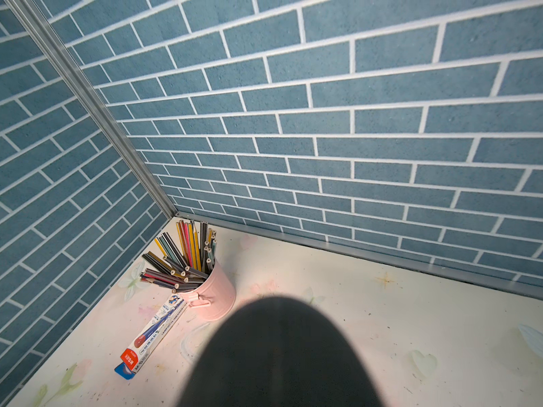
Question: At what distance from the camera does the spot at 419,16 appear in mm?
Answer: 252 mm.

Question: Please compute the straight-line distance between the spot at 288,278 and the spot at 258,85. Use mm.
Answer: 365 mm.

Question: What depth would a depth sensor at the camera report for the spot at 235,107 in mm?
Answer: 432 mm.

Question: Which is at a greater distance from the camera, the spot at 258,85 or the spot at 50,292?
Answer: The spot at 50,292.

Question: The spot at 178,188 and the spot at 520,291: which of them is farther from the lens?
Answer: The spot at 178,188.

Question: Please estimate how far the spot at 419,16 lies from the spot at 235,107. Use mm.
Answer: 289 mm.

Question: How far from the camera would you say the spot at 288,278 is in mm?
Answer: 506 mm.

